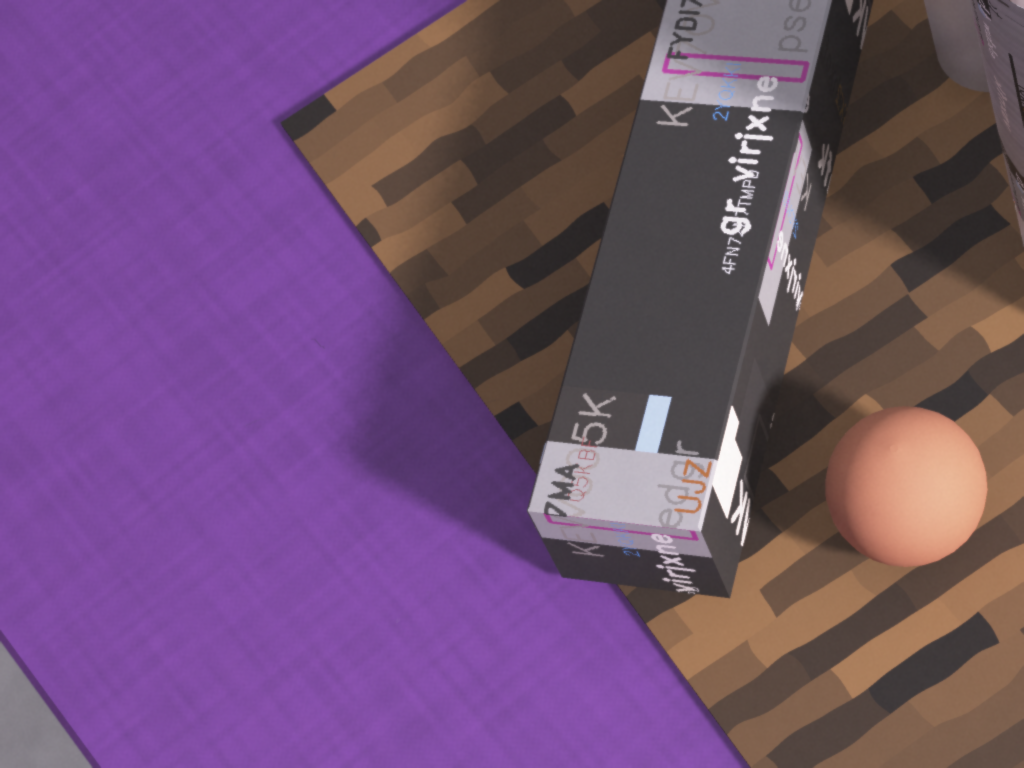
1. Estimate how far from the lens pixel column 969, row 478 is. I need it in cm.
79.9 centimeters
2. How far does pixel column 709, row 132 sit from the ball at pixel column 906, row 486 (cm)?
11.9 centimeters
3. Range to pixel column 709, row 132 (cm)?
85.7 centimeters
